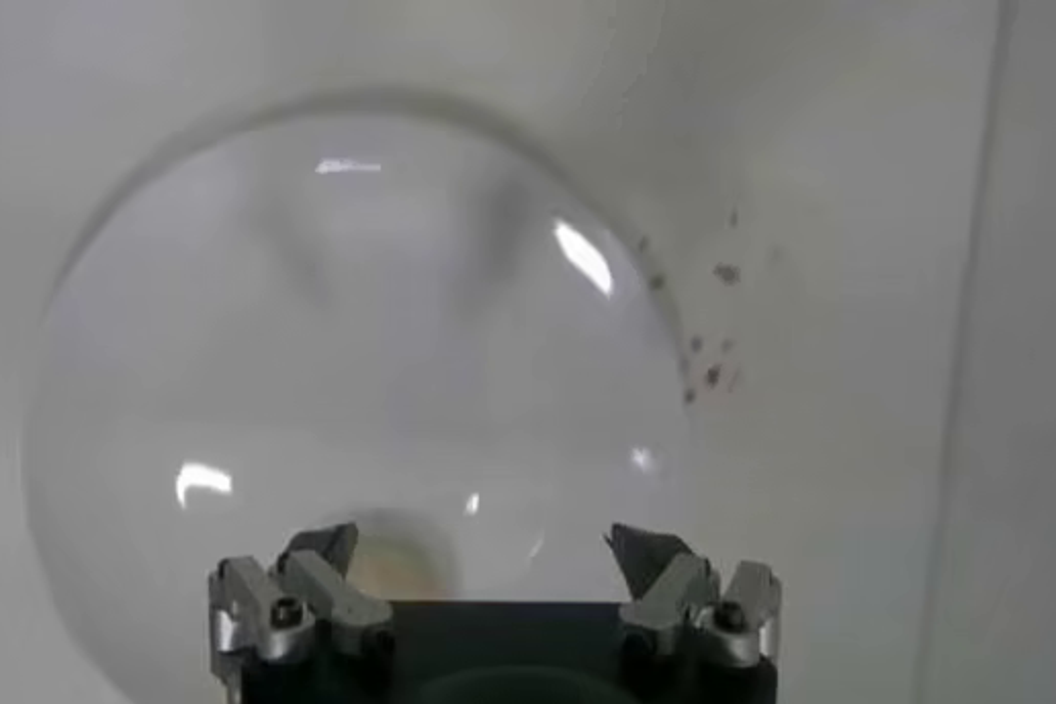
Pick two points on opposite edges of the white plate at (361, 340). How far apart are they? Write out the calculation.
Physical span ≈ 32.4 cm
Edge pixels: (30, 510), (647, 286)
Span in the image = sqrt((647 - 30)^2 + (510 - 286)^2) = 656 px
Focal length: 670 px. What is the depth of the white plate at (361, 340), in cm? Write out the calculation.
Depth = focal length * physical span / span in the image = 670 * 32.4 / 656 = 33.1 cm
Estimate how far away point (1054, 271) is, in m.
0.384
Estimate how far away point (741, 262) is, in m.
0.368
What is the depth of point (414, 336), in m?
0.344
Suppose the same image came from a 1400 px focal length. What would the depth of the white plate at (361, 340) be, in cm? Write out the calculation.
Depth = focal length * physical span / span in the image = 1400 * 32.4 / 656 = 69.1 cm
